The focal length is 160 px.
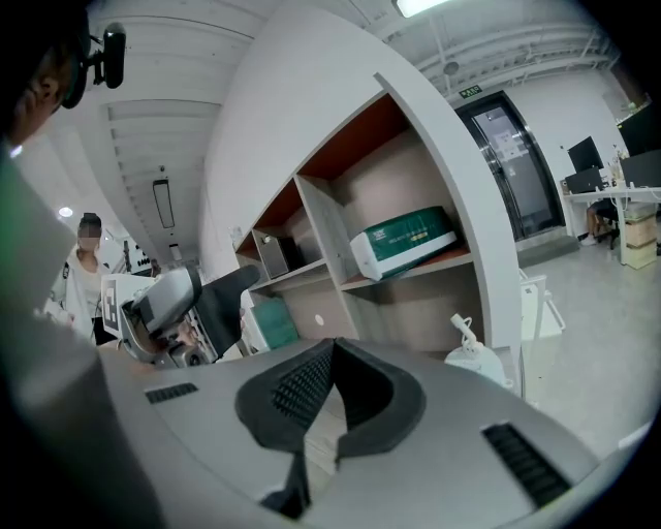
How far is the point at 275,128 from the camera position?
49.3cm

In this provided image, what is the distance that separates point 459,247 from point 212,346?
39.5 cm

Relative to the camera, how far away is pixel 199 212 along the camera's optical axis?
209.3 cm

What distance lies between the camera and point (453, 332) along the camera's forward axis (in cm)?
30.6

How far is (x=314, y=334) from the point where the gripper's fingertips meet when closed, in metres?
0.65

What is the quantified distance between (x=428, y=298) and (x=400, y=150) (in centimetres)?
34.3

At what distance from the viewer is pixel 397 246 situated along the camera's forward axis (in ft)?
0.69

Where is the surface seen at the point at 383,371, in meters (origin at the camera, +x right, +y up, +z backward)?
(0.023, -0.051, -0.064)

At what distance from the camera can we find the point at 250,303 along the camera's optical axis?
1.20 m

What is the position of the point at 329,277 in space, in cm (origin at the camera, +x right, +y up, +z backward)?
(-1.4, -4.6, -52.3)

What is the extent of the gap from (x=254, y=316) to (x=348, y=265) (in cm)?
57.1

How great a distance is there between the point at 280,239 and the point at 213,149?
5.293ft

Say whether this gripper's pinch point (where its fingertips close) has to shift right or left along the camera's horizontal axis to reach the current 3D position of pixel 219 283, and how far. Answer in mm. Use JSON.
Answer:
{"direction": "left", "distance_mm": 146}

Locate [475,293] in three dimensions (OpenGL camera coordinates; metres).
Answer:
(0.302, -0.064, -0.262)

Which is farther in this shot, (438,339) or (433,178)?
(438,339)

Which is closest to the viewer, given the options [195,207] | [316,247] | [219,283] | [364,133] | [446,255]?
[219,283]

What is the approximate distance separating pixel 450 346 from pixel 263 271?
857mm

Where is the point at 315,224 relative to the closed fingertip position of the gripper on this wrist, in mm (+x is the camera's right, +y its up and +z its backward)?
(-32, 135, -214)

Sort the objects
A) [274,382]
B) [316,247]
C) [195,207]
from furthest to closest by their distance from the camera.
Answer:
[195,207] → [316,247] → [274,382]

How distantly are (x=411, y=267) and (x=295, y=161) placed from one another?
1.648ft

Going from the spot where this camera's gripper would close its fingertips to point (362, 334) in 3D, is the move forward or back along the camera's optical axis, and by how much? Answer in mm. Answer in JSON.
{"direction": "forward", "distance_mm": 229}

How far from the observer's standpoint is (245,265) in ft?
2.46

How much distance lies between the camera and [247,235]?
0.56 metres

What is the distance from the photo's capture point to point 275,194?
37.9 cm

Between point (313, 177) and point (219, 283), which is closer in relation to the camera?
point (219, 283)

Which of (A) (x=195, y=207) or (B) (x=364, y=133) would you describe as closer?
(B) (x=364, y=133)

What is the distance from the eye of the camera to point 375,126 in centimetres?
23.3
